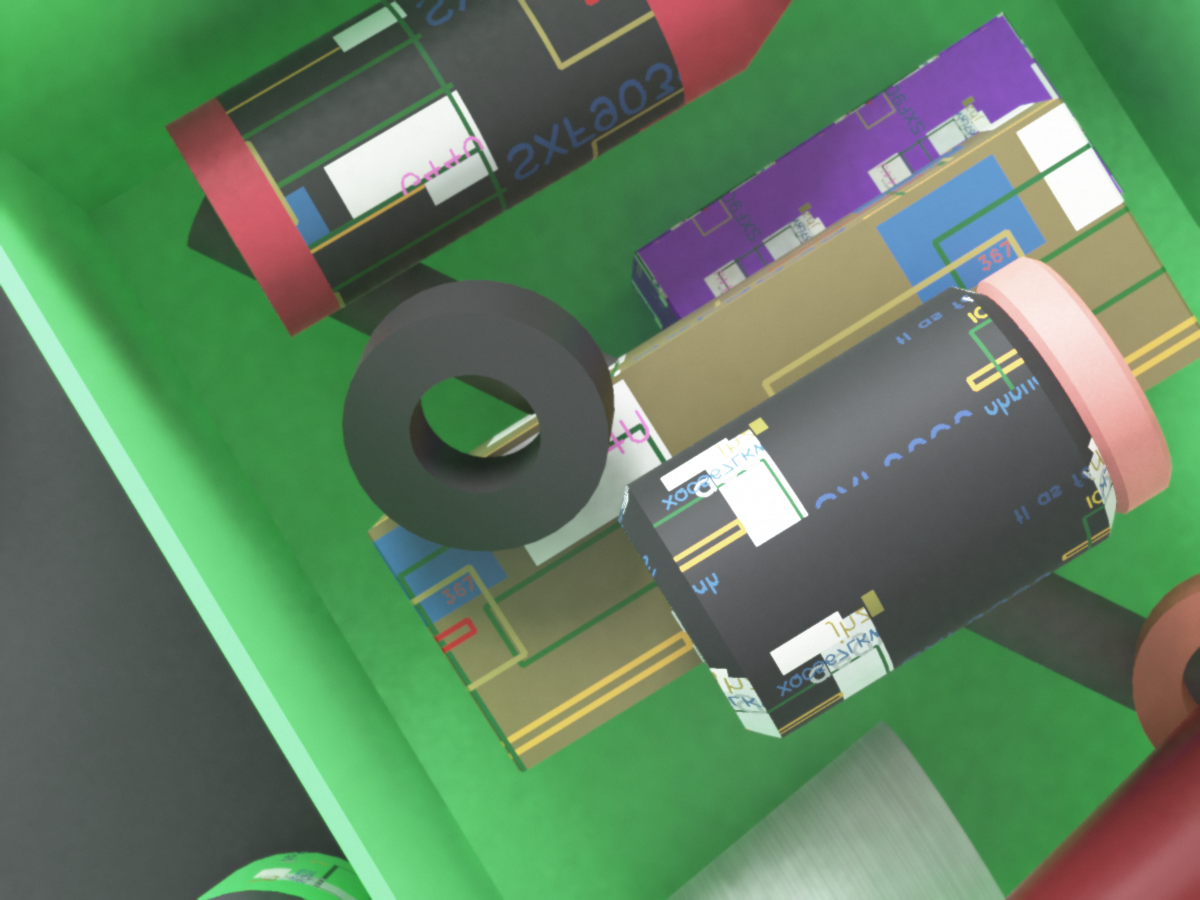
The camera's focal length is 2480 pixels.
Question: Let me know whether point [266, 883] is farther from the camera than 130 centimetres.
Answer: no

Question: How far would I have to move to get from point [266, 883] to the jar at [897, 493] in a straight line?
Answer: 22.3 centimetres

Question: Check whether the jar at [897, 493] lies at a greater depth than point [335, 326].
Answer: no

Question: how far is point [631, 298] from point [1031, 750] in real life
Answer: 18.5 centimetres

Question: Let me know the depth of point [1031, 750].
Answer: 76.0 centimetres

Question: So how far away from us is point [708, 126] in this picture?
Answer: 77.3 centimetres

Question: Could you work out the distance between point [82, 789] and point [708, 126]?
Answer: 28.1 centimetres

